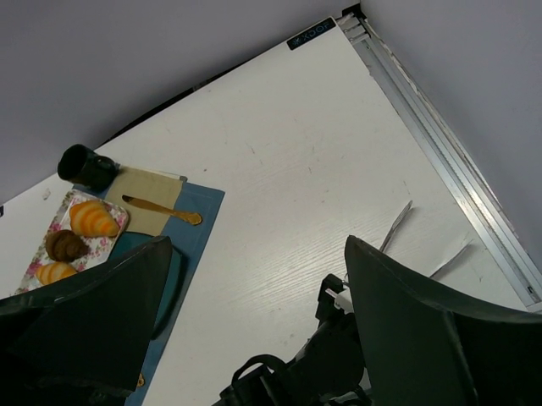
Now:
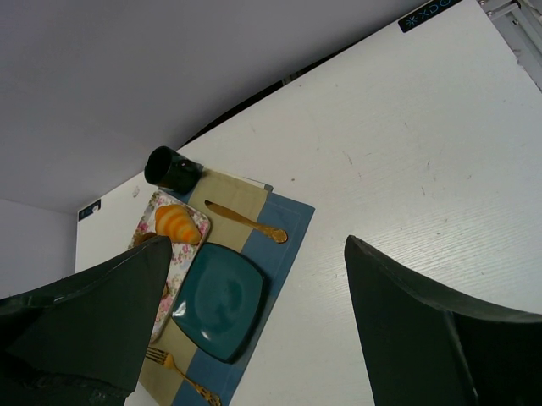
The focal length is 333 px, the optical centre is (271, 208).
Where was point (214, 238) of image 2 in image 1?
[133, 228]
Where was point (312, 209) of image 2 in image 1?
[223, 193]
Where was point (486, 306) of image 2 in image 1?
on the gripper
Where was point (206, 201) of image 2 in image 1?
[123, 196]
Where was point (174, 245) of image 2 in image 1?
[91, 240]
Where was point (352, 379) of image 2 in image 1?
[262, 328]
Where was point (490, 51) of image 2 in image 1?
[352, 65]
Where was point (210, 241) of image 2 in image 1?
[128, 230]
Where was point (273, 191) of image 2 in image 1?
[188, 181]
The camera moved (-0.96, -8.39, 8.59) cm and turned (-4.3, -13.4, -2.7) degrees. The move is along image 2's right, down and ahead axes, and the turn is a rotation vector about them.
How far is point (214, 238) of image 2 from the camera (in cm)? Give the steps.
Same point in image 1: (133, 228)
Lens distortion: small
With the camera's turn undone = (133, 228) rotated by (4.3, 13.4, 2.7) degrees = (218, 198)
Parallax in y = 198 - 238 = -40 px
Pixels from centre = 198 - 208 = -10 px
Depth = (focal length * move down - pixels from centre * move ahead) / parallax = (333 * (-8.39) - (-10) * 8.59) / (-40) = (-2793.87 - (-85.9)) / (-40) = -2707.97 / (-40) = 67.7 cm
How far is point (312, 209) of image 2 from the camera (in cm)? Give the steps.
Same point in image 1: (223, 193)
Lens distortion: small
With the camera's turn undone = (223, 193) rotated by (4.3, 13.4, 2.7) degrees = (303, 167)
Parallax in y = 167 - 209 = -42 px
Pixels from centre = 167 - 208 = -41 px
Depth = (focal length * move down - pixels from centre * move ahead) / parallax = (333 * (-8.39) - (-41) * 8.59) / (-42) = (-2793.87 - (-352.19)) / (-42) = -2441.68 / (-42) = 58.1 cm
